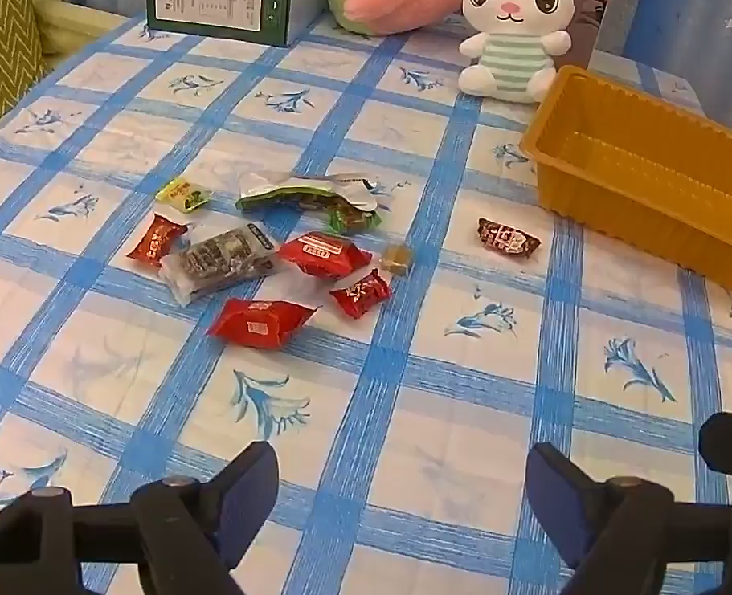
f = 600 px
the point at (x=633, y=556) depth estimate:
2.7 inches
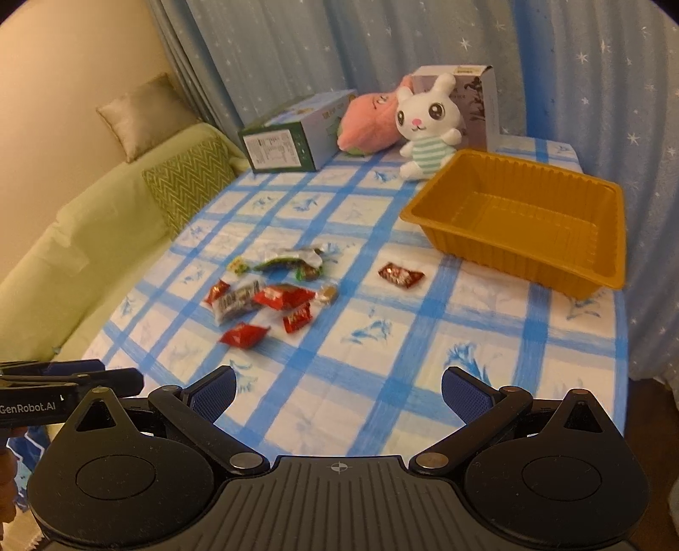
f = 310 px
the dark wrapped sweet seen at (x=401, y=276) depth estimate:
15.2 inches
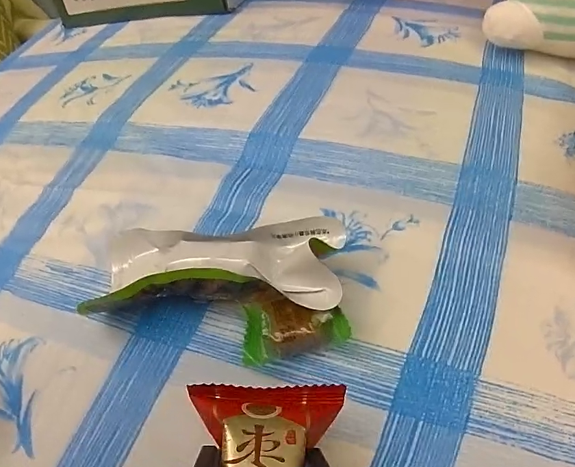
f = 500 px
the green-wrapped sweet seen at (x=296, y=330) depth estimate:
7.4 inches
